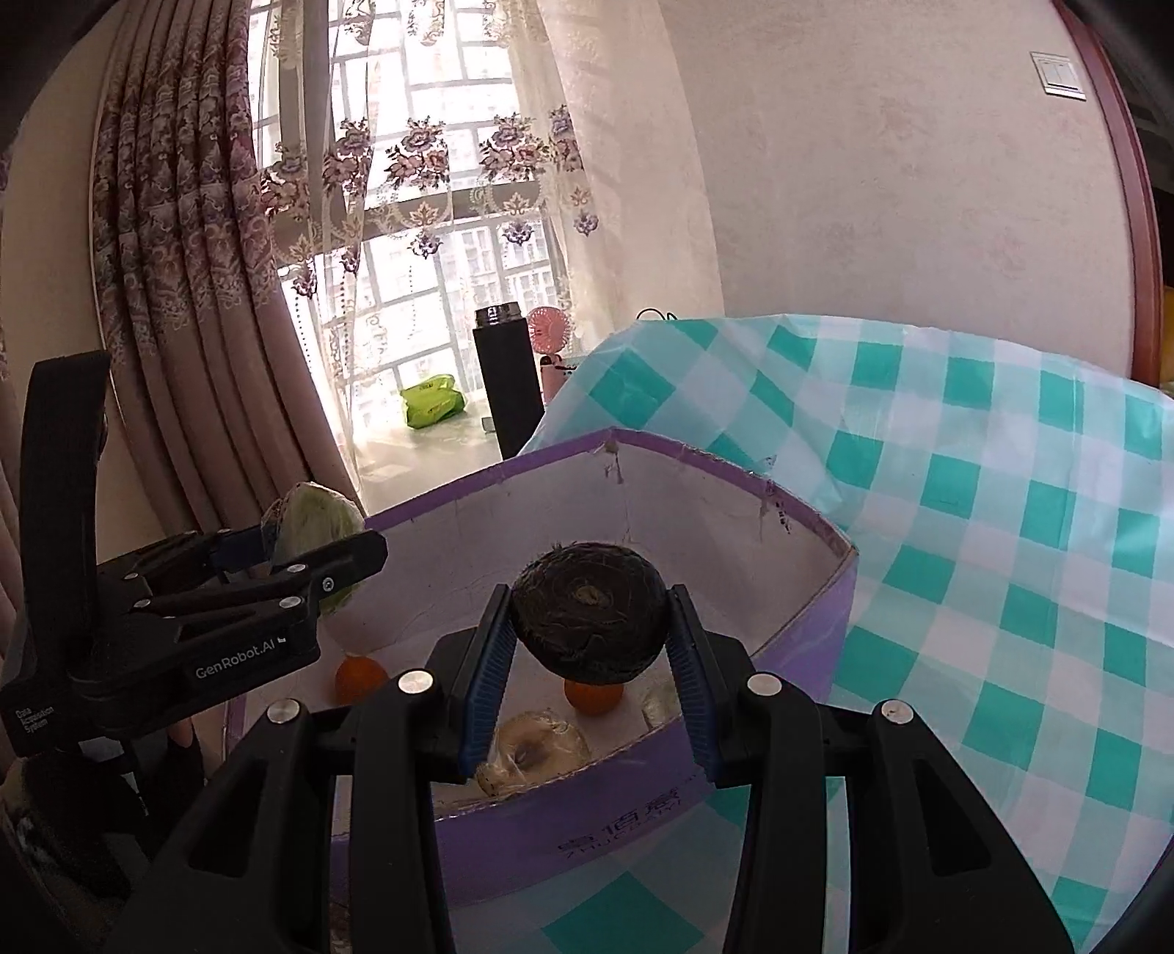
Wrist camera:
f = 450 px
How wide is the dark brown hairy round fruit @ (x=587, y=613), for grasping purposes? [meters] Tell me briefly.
To grasp the dark brown hairy round fruit @ (x=587, y=613), the gripper must open about 0.039m.
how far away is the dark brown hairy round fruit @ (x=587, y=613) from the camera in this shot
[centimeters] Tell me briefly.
The z-distance from the camera to the dark brown hairy round fruit @ (x=587, y=613) is 10.7cm.
